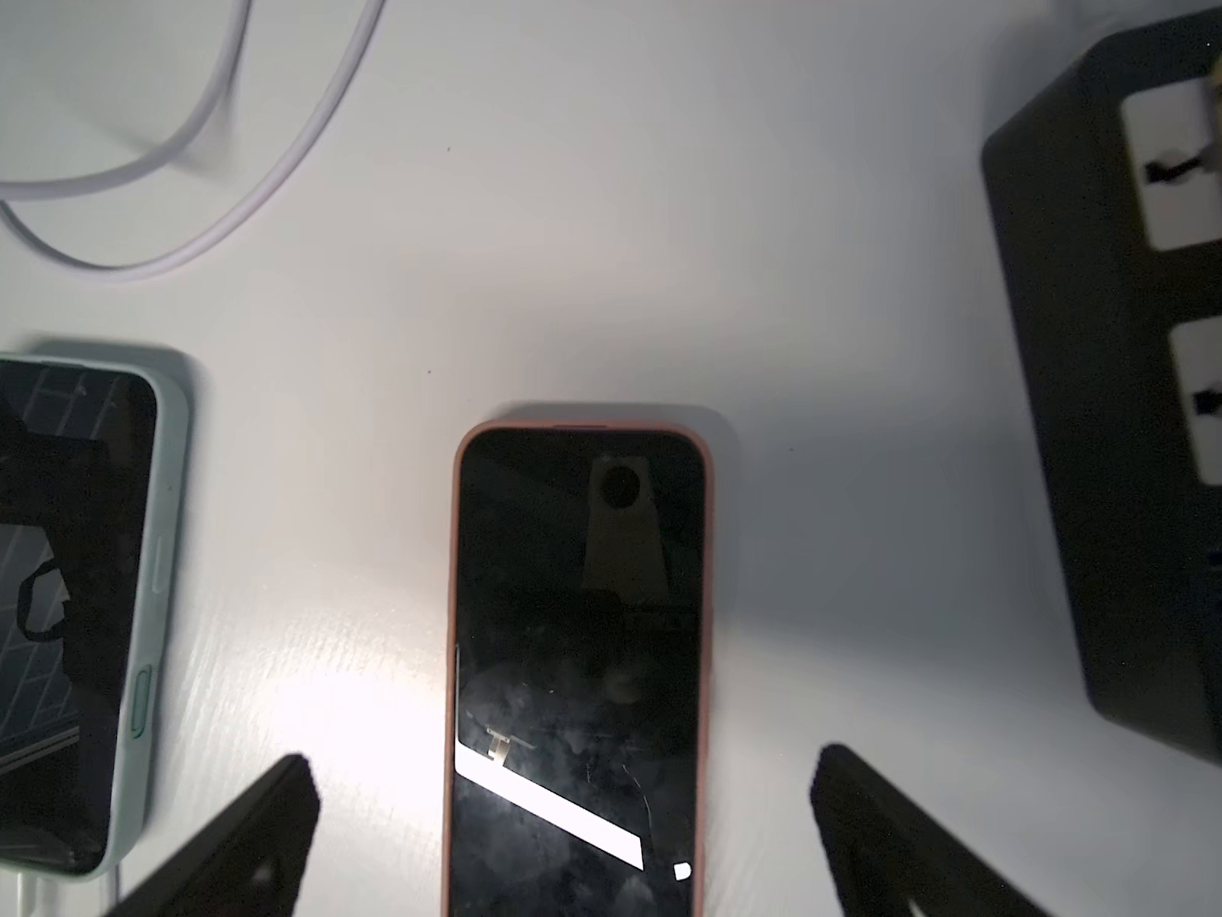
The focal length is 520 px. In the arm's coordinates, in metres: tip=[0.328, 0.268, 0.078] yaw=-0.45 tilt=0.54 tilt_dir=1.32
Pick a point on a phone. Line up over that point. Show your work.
Phone: at (581, 526)
Spot straight below the gripper: (575, 676)
Offset right in the picture ≈ 0.001 m
Offset up in the picture ≈ 0.041 m
Picture right, in the arm's axes = (cos(yaw), sin(yaw)) = (cos(-0.45), sin(-0.45)) = (0.900, -0.435)
Picture up, in the arm's axes = (-sin(yaw), cos(yaw)) = (0.435, 0.900)
Move = offset right × picture right + offset up × picture up = 0.001 × (0.900, -0.435) + 0.041 × (0.435, 0.900) = (0.019, 0.036) m
New position = tip + move = (0.328, 0.268) + (0.019, 0.036) = (0.347, 0.304) m
Length of the move = √(0.019² + 0.036²) = 0.041 m
Already lined up (within 0.02 m)? 0.041 ≥ 0.02, so no
